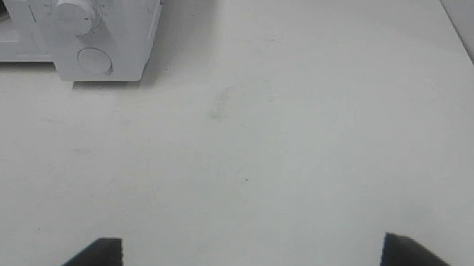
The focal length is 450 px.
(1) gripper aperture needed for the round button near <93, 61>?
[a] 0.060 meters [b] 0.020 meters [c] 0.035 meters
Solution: c
